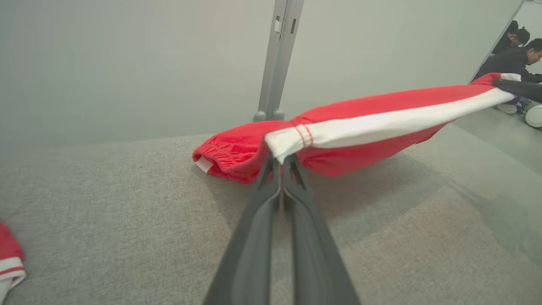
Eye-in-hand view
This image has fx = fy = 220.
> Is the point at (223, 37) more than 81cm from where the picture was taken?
no
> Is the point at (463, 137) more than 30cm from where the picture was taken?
yes
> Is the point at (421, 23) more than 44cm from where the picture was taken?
yes
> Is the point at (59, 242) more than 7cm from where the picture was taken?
yes
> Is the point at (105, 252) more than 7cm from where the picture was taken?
yes
